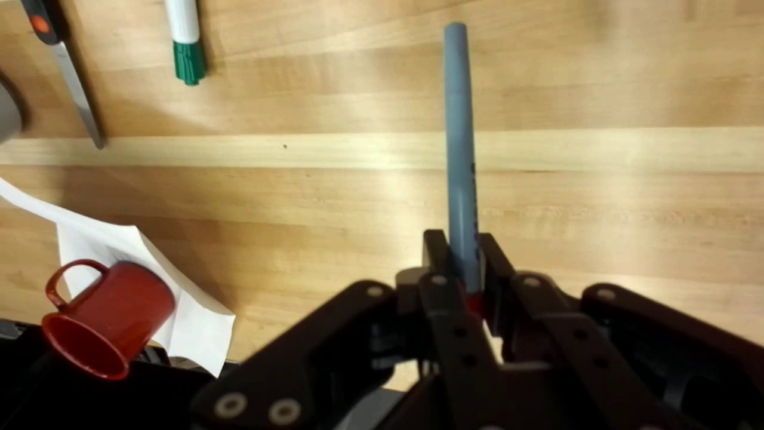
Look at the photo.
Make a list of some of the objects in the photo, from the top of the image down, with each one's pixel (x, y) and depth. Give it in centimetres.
- green-capped white marker: [190, 65], 27.8 cm
- red mug: [108, 325], 39.4 cm
- white paper: [199, 328], 47.6 cm

